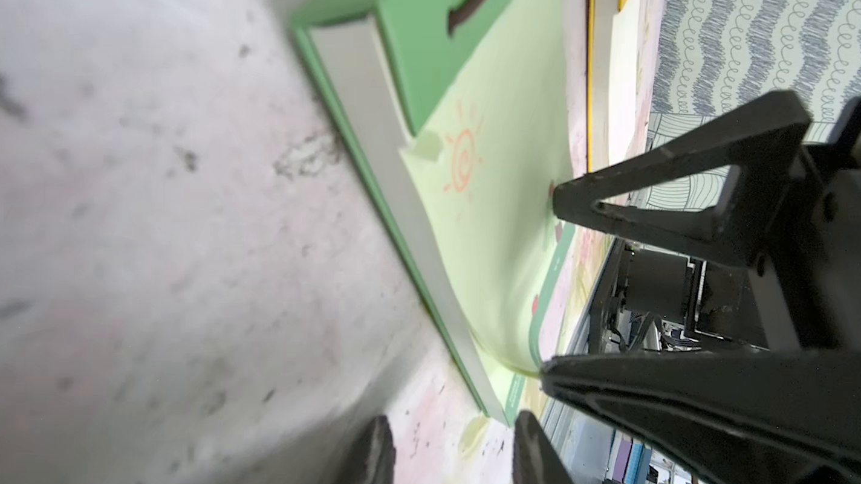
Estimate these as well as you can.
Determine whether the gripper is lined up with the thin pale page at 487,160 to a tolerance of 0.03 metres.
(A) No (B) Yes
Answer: A
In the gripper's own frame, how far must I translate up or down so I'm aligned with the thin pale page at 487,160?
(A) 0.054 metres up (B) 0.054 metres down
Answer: A
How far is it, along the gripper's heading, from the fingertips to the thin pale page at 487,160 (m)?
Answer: 0.027 metres
